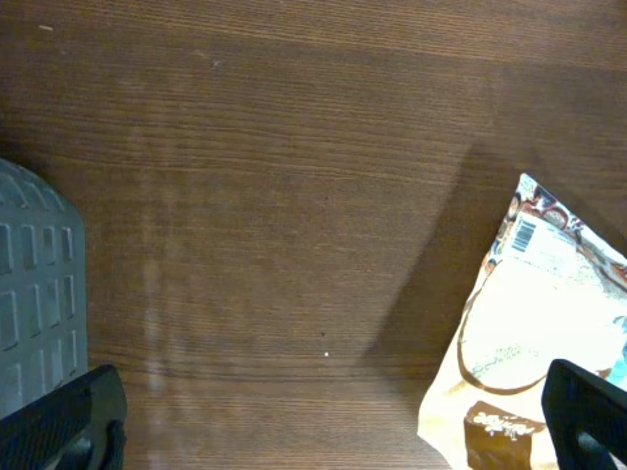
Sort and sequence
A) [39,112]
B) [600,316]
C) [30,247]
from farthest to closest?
1. [39,112]
2. [600,316]
3. [30,247]

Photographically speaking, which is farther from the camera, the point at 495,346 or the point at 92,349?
the point at 92,349

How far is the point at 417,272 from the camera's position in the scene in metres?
0.337

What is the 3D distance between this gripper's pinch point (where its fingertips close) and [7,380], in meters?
0.207

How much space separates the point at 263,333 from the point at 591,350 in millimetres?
249

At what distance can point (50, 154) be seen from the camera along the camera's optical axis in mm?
329

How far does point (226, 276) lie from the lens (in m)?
0.334

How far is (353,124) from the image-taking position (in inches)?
13.16

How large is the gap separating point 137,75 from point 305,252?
187 mm

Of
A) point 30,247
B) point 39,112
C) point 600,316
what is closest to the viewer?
point 30,247

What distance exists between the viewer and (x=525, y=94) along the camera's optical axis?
0.337m

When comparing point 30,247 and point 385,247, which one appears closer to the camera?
point 30,247

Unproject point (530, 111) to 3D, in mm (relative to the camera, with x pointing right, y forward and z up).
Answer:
(179, 337, 101)

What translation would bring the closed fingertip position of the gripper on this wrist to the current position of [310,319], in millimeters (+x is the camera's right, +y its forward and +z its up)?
(-7, 240, -32)

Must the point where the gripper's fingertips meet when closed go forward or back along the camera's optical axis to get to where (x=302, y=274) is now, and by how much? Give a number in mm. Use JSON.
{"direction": "forward", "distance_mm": 240}

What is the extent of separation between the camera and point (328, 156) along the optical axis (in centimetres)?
33.4

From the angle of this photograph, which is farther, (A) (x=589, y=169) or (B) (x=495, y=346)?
(A) (x=589, y=169)

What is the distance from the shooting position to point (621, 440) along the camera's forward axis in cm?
6.8

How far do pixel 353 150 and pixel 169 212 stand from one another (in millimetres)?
150

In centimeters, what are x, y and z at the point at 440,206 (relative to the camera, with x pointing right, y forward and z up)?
(10.3, 33.7, 2.3)

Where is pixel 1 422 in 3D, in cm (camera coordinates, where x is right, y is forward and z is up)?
(-4.9, 7.0, -3.0)

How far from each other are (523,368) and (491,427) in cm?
5.1

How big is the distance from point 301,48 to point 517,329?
0.273m

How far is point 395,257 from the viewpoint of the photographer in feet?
1.103

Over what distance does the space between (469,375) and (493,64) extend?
247 millimetres

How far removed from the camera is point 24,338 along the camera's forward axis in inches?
9.40

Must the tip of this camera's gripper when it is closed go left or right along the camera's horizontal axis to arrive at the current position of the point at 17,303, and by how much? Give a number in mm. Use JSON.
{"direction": "left", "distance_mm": 163}
